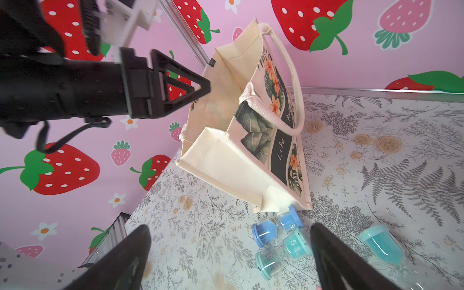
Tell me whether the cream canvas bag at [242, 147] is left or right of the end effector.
right
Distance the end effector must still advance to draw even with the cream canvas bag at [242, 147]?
about 4.9 inches
